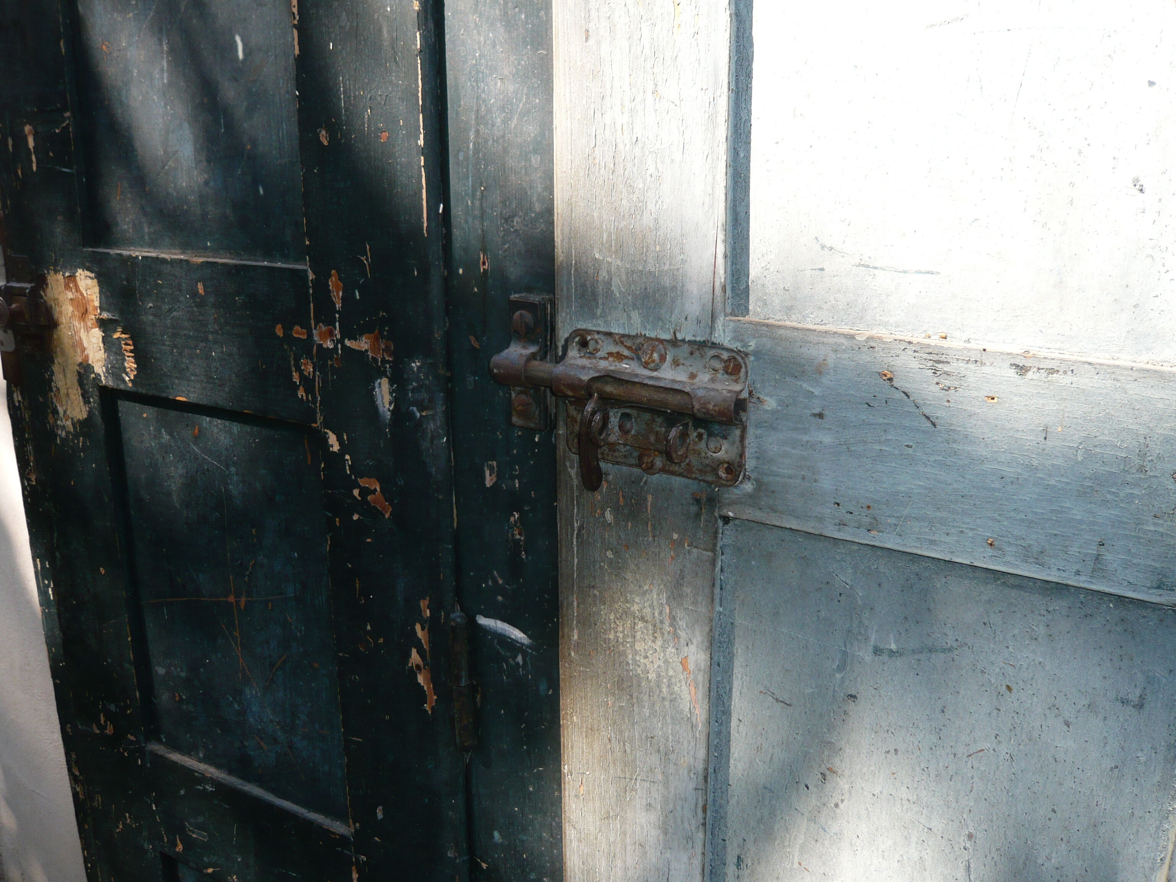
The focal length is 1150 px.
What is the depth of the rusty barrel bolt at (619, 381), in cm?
56.1
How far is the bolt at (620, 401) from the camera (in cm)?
56.1
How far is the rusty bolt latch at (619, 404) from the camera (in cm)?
56.1
